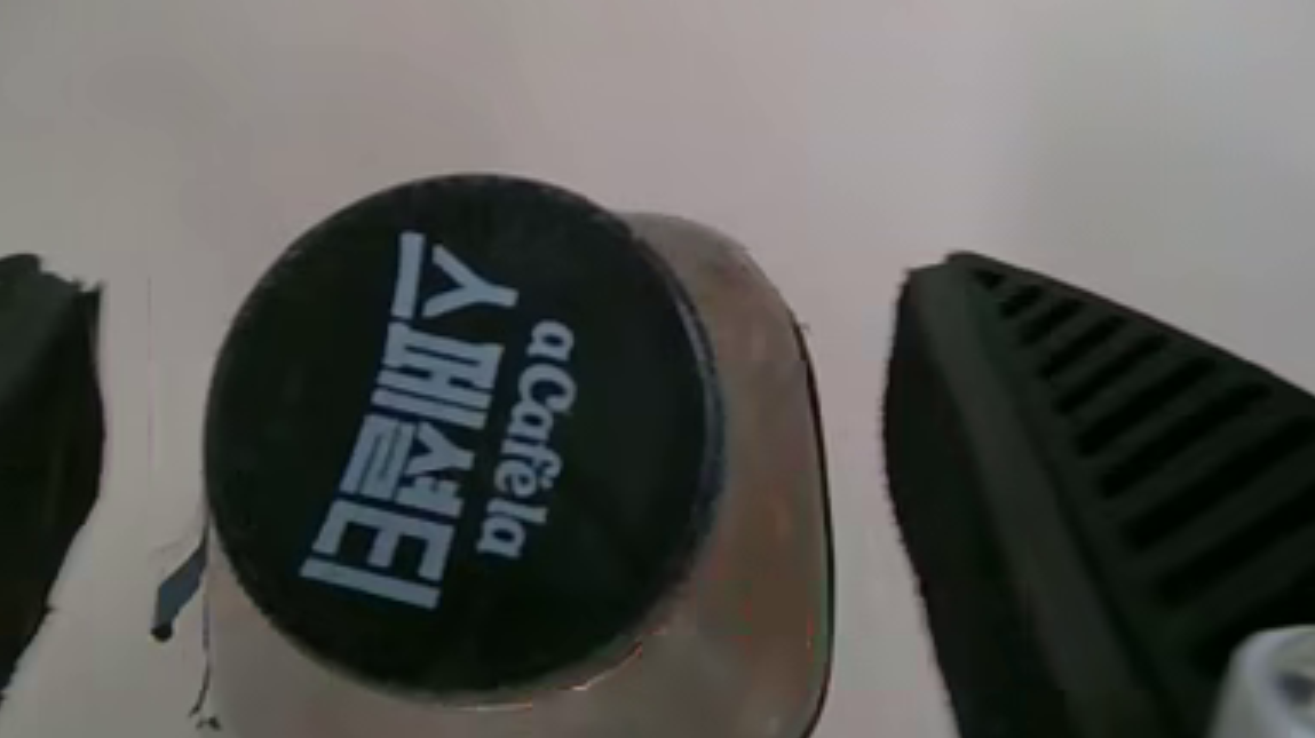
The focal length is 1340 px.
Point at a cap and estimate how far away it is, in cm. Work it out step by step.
Location: (461, 410)
Edges: (463, 176), (463, 695)
Size in pixels = 695 - 176 = 519 px
True size ≈ 3.7 cm
Depth = focal length × true size / size in pixels = 1340 × 3.7 / 519 = 9.6 cm
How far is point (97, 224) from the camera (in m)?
0.28
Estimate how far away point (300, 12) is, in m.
0.29
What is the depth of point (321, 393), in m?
0.10
